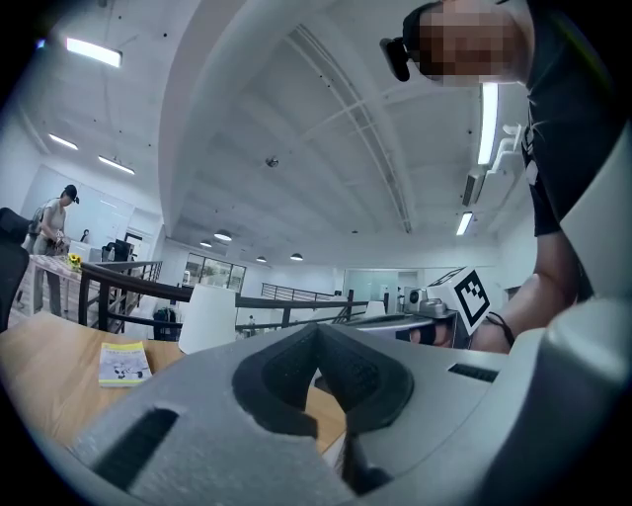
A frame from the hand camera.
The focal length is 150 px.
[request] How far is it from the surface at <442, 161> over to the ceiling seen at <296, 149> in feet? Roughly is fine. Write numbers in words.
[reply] ten feet
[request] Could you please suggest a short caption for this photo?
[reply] Gripper's view of a bright office
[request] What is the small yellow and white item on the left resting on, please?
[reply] It is resting on a light wooden tabletop.
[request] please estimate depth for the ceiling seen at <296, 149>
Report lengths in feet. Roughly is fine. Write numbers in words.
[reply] nine feet
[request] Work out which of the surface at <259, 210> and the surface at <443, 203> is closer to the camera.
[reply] the surface at <443, 203>
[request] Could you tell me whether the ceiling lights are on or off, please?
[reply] The ceiling lights are on.
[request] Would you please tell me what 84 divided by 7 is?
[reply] It is 12
